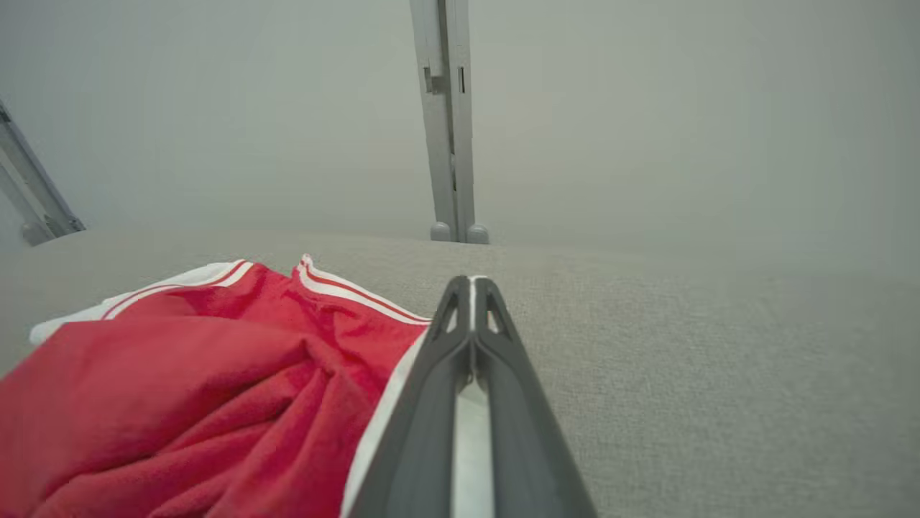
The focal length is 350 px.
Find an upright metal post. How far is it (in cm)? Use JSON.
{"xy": [443, 124], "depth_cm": 57.7}
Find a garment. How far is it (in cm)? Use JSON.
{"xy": [179, 373], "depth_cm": 15.0}
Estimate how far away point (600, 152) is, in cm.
54.9
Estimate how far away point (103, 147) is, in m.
0.731
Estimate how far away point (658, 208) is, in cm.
57.2
